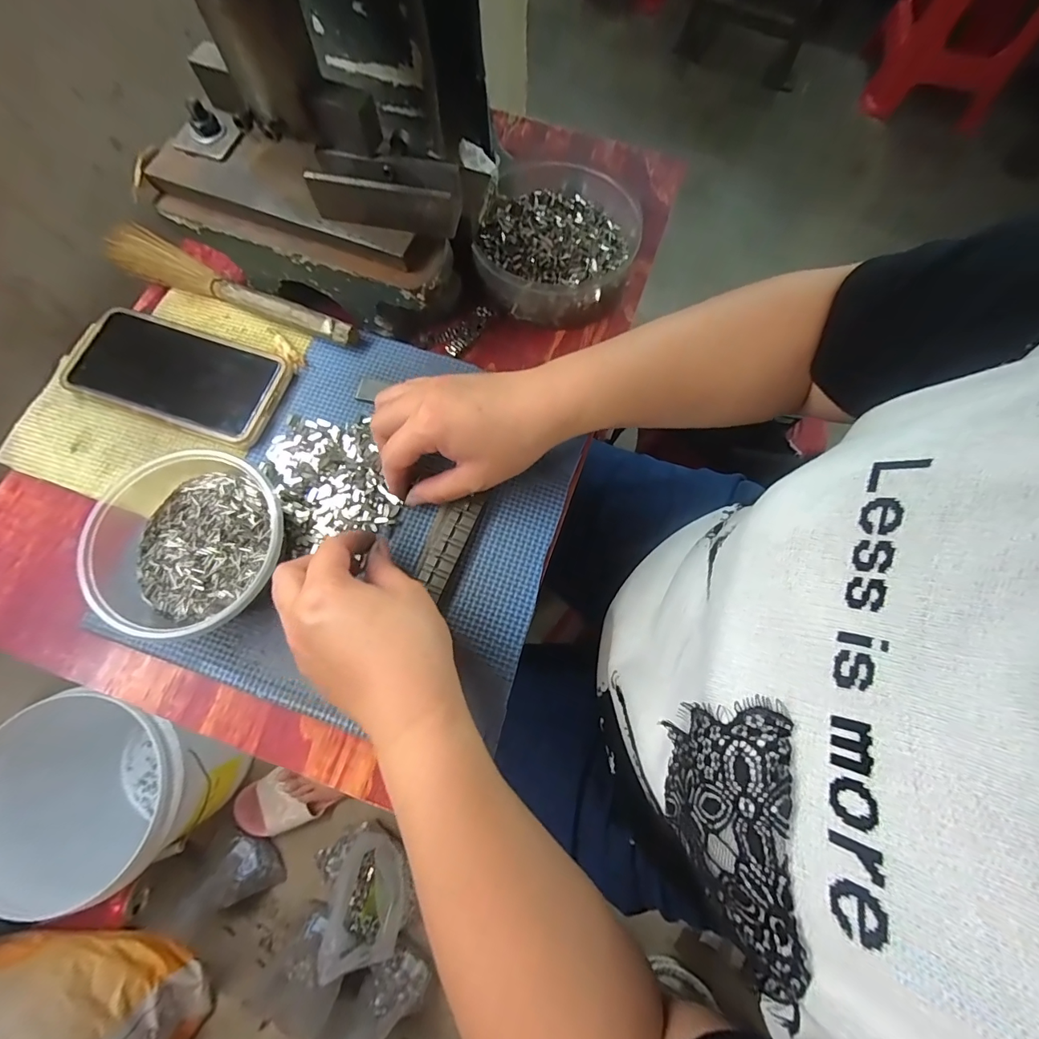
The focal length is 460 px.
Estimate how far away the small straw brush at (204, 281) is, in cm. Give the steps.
Edges: (108, 233), (344, 345)
Real span parallel to the image plane ≈ 20.8 cm
Apparent span = √((344 − 108)² + (345 − 233)²) = 261 px
Distance = focal length × real span / apparent span = 460 × 20.8 / 261 = 36.7 cm
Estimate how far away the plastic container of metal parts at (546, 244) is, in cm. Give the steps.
Edges: (472, 241), (641, 241)
Real span parallel to the image plane ≈ 14.0 cm
Apparent span = 641 − 472 = 169 px
Distance = focal length × real span / apparent span = 460 × 14.0 / 169 = 38.1 cm
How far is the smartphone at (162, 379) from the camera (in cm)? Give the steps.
Edges: (77, 344), (272, 411)
Real span parallel to the image plane ≈ 15.5 cm
Apparent span = √((272 − 77)² + (411 − 344)²) = 206 px
Distance = focal length × real span / apparent span = 460 × 15.5 / 206 = 34.6 cm
